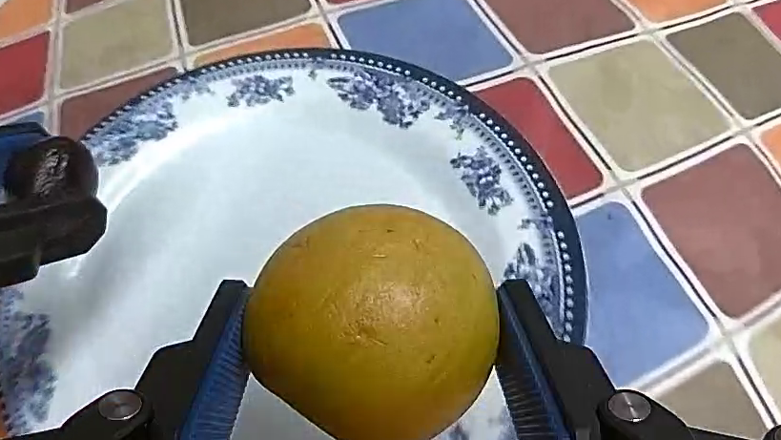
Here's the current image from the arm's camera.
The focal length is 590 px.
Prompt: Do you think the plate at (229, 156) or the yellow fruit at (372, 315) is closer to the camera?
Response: The yellow fruit

